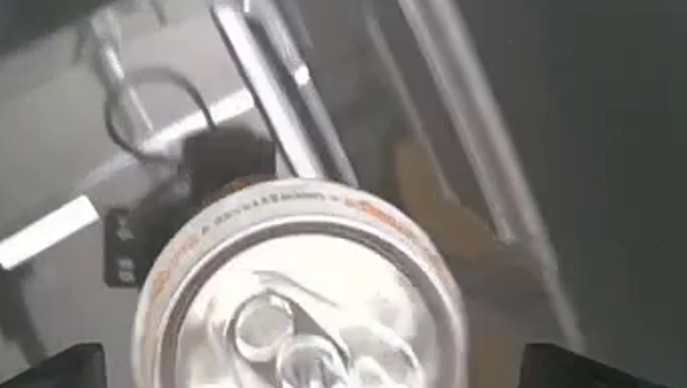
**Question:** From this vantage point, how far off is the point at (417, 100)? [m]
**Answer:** 0.25 meters.

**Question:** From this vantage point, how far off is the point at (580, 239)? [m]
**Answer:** 0.27 meters.

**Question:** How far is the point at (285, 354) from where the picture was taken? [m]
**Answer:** 0.12 meters.

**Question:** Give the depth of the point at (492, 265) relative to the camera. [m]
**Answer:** 0.26 meters.

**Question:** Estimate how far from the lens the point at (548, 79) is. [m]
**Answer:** 0.27 meters.

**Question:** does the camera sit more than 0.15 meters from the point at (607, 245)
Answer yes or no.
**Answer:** Yes.

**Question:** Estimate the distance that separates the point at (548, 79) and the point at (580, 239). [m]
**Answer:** 0.06 meters.

